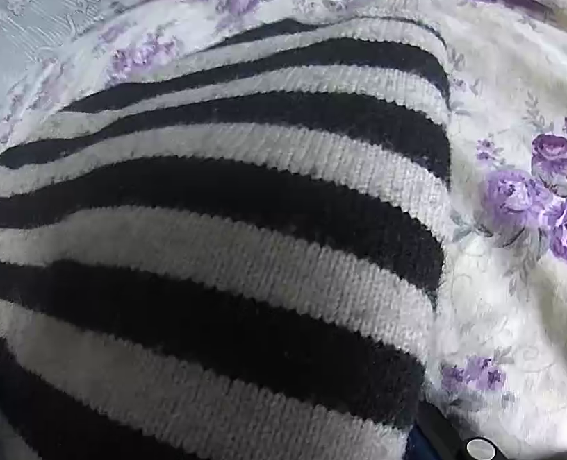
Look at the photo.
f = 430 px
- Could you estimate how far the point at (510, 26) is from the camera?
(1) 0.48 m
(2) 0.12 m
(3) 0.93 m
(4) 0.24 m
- (2)
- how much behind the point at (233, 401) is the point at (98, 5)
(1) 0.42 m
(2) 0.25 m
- (1)
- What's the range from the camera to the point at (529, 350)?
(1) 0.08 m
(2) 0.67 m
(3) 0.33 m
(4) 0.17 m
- (1)
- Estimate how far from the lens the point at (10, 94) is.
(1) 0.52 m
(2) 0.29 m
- (1)
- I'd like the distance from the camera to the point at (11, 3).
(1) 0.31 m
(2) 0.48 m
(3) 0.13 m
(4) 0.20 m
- (2)
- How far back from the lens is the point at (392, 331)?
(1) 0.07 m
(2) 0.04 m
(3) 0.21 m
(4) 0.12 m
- (1)
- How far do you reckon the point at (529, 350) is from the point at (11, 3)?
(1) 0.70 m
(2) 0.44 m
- (1)
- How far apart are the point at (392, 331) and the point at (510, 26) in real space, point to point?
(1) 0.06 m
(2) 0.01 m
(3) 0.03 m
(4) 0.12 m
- (4)
